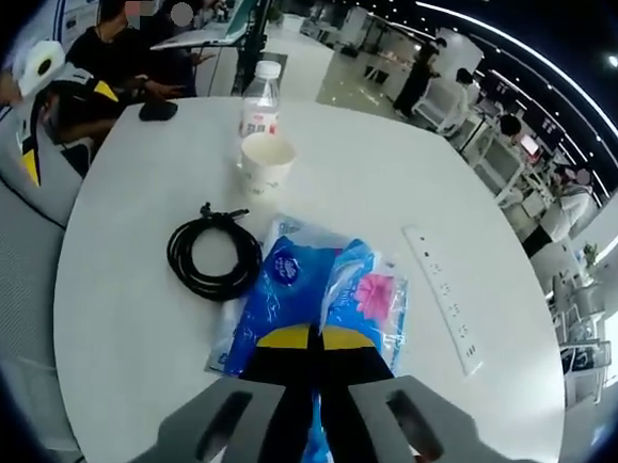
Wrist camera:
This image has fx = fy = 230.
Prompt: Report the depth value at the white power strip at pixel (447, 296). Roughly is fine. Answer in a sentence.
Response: The white power strip at pixel (447, 296) lies at roughly 32cm from the camera.

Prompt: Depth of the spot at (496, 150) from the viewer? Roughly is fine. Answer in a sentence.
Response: The camera sees the spot at (496, 150) at a depth of 141cm.

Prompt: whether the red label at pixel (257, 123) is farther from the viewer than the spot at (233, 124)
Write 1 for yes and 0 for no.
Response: 0

